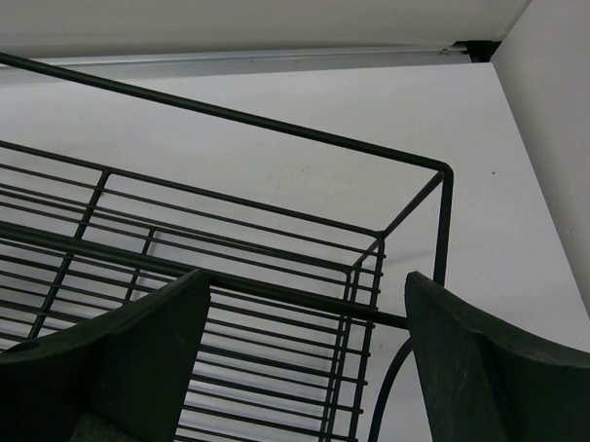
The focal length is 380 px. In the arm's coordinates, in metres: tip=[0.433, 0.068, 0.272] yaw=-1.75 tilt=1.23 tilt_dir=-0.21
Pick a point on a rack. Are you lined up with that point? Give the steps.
Rack: pixel (293, 409)
Spot straight below the gripper: (303, 286)
Gap right in the image ≈ 0.007 m (measured in the arm's xy plane; from this camera angle, the point appears left of the landing spot)
Gap up in the image ≈ -0.067 m
Image right, in the arm's axes = (cos(yaw), sin(yaw)) = (cos(-1.75), sin(-1.75)) = (-0.178, -0.984)
Image up, in the arm's axes = (-sin(yaw), cos(yaw)) = (0.984, -0.178)
Move = gap right × image right + gap up × image up = 0.007 × (-0.178, -0.984) + (-0.067) × (0.984, -0.178) = (-0.067, 0.005) m
New position = tip + move = (0.433, 0.068) + (-0.067, 0.005) = (0.366, 0.073) m
Length of the move = √((-0.067)² + 0.005²) = 0.067 m
Lined up (within 0.02 m)? 0.067 ≥ 0.02, so no
